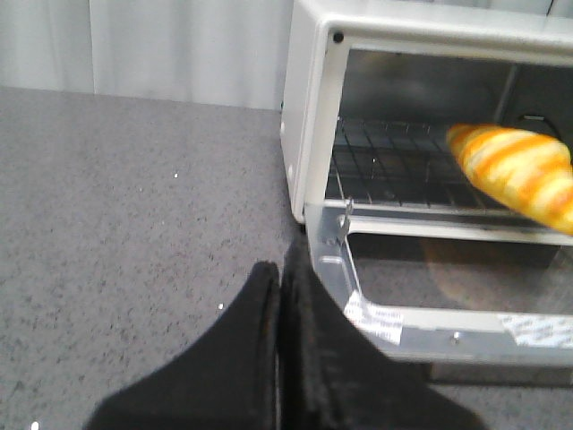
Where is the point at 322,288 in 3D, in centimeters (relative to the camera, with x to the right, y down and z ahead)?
(0.8, 2.2, 10.3)

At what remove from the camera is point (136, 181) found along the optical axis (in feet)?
1.58

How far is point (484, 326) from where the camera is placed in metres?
0.29

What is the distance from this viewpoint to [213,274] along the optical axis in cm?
35.8

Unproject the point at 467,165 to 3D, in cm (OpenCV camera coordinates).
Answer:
(15.5, -2.6, 37.9)

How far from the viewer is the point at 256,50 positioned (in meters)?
0.71

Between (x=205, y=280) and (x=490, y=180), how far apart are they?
243mm

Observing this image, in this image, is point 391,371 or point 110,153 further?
point 110,153

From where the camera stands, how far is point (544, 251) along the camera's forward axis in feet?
1.43

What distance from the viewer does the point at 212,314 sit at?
0.32 metres

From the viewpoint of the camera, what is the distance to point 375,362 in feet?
0.24

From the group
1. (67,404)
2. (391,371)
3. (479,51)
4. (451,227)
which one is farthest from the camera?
(451,227)

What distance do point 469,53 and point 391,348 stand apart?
0.22 metres

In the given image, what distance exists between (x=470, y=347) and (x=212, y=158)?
378 millimetres

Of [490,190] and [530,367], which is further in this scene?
[490,190]

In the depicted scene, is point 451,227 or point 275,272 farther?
point 451,227

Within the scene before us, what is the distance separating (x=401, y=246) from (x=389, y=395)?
37.1 centimetres

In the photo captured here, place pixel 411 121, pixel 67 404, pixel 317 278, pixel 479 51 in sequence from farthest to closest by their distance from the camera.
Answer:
1. pixel 411 121
2. pixel 479 51
3. pixel 67 404
4. pixel 317 278

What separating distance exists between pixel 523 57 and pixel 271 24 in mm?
449

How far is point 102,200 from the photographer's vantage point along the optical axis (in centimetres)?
44.2

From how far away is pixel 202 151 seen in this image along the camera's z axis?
56.8cm

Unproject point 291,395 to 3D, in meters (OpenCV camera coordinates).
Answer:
(0.001, 0.037, 0.082)

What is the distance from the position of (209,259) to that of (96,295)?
9.1cm
